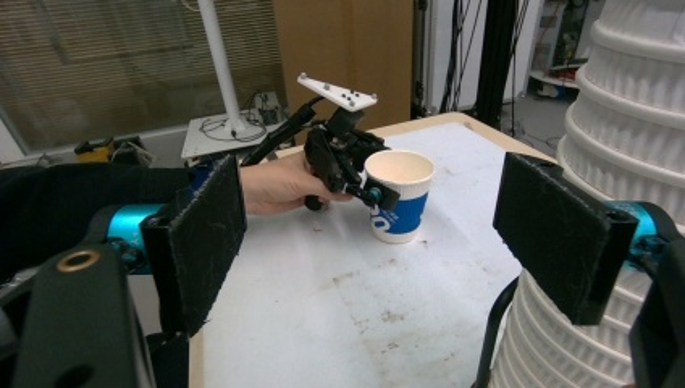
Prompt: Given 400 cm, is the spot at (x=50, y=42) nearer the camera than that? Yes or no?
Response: yes

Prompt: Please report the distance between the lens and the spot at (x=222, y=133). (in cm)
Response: I'd estimate 219.8 cm.

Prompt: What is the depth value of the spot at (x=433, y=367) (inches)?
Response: 11.4 in.

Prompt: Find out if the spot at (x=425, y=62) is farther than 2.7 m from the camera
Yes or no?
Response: no

